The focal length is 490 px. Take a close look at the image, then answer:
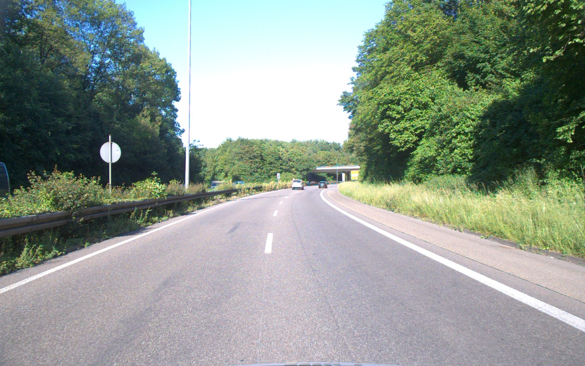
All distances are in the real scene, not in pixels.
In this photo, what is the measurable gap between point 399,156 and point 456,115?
16.3 m

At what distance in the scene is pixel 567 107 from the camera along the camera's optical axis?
58.8ft

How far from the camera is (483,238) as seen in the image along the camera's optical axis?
47.9 feet

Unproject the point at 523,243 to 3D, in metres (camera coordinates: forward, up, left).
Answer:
(12.90, -1.59, -5.93)

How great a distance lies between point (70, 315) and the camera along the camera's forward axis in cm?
558

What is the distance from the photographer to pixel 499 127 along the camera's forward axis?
2360 cm

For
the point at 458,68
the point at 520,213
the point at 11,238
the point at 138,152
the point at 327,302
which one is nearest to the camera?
the point at 327,302

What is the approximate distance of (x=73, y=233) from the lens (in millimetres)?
11657

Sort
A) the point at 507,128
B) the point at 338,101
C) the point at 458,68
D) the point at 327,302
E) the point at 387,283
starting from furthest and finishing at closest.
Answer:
the point at 338,101
the point at 458,68
the point at 507,128
the point at 387,283
the point at 327,302

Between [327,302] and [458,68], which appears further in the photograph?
[458,68]

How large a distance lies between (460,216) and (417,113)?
19.5 meters

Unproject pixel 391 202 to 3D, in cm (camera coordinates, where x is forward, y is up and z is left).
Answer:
(2776, -122, -533)

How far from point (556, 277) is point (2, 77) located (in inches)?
1619

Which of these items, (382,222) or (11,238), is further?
(382,222)

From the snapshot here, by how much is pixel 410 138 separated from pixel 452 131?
8283mm

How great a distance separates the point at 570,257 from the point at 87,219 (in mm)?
11517

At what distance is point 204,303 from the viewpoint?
622 centimetres

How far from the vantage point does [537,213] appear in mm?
13456

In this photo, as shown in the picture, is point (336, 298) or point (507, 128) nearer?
point (336, 298)

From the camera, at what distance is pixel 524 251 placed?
1180cm

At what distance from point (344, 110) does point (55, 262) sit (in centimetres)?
5096

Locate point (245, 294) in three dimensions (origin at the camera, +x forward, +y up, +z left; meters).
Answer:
(6.73, -1.49, 0.71)

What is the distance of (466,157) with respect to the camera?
2730cm
